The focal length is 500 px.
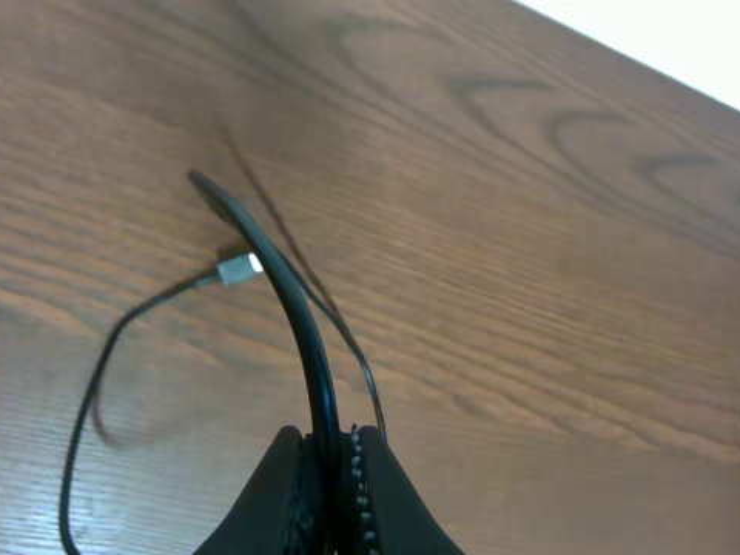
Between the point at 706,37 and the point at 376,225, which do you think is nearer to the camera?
the point at 376,225

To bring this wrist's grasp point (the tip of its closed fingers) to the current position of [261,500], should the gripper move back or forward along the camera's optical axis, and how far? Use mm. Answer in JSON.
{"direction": "back", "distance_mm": 29}

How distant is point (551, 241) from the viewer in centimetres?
42.4

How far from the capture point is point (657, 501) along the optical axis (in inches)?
17.09

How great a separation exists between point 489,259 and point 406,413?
13.5 cm

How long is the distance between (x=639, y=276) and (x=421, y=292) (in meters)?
0.217

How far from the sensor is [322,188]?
1.147 ft

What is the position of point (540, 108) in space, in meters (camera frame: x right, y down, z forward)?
(0.144, -0.144, 0.438)

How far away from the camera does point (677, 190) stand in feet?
1.612

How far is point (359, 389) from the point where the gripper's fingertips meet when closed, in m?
0.252

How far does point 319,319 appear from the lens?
0.337 m

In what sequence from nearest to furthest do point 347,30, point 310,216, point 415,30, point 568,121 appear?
1. point 310,216
2. point 347,30
3. point 415,30
4. point 568,121

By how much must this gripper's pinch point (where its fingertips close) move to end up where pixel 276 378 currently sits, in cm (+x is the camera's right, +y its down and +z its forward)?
(-5.2, 3.1, 22.6)

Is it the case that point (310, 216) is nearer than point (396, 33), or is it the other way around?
point (310, 216)

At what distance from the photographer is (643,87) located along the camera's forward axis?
491mm

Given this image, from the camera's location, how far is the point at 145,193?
302mm

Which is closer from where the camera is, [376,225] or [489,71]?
[376,225]

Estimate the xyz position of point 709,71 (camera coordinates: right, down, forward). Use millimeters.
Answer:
(323, -196, 500)

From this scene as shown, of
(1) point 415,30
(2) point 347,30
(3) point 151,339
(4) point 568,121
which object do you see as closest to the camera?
(3) point 151,339

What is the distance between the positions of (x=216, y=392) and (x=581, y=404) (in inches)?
11.38

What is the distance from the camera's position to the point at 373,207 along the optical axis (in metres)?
0.364

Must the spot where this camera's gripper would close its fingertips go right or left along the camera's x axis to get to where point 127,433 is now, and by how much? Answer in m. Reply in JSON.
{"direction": "left", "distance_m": 0.134}

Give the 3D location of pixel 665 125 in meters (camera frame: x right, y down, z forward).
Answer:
(0.280, -0.145, 0.496)

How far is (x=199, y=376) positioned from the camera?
0.991 ft

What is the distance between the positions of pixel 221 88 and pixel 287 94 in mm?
46

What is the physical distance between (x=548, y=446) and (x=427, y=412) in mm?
109

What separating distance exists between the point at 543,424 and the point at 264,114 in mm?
312
